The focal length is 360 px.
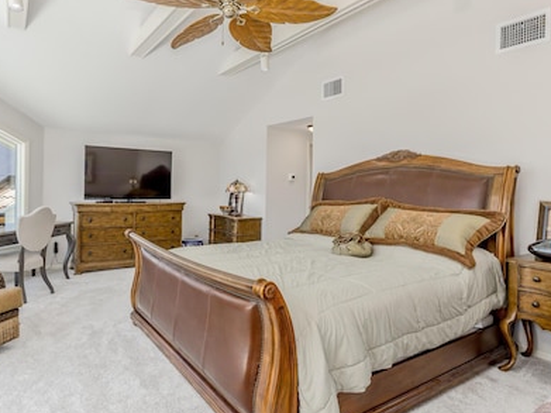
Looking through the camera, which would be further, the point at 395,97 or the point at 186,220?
the point at 186,220

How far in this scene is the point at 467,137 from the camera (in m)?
3.46

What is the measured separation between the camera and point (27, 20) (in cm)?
301

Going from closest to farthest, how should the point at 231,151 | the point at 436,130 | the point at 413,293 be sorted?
the point at 413,293 → the point at 436,130 → the point at 231,151

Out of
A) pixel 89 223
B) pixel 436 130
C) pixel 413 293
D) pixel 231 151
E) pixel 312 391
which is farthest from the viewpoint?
pixel 231 151

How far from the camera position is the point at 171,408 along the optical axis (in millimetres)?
2029

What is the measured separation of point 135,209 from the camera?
505 cm

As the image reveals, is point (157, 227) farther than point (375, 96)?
Yes

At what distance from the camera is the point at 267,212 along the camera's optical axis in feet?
18.3

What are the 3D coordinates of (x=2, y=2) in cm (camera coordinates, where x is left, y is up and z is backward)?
(228, 170, -268)

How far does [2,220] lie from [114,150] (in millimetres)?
1813

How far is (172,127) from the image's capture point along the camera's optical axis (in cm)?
564

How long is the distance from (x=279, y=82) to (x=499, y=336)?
3.91 m

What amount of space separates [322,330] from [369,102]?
3.07 m

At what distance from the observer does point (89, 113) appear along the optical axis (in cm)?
472

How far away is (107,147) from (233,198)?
85.2 inches

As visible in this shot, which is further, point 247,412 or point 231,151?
point 231,151

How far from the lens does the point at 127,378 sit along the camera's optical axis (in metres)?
2.28

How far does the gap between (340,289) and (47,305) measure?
302 cm

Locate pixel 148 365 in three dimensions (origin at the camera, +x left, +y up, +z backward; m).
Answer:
(0.88, -1.09, -2.44)

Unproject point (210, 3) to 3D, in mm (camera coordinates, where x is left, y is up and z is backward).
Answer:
(407, 1246, -2148)

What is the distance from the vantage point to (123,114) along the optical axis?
195 inches

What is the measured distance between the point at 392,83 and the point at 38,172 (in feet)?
15.6
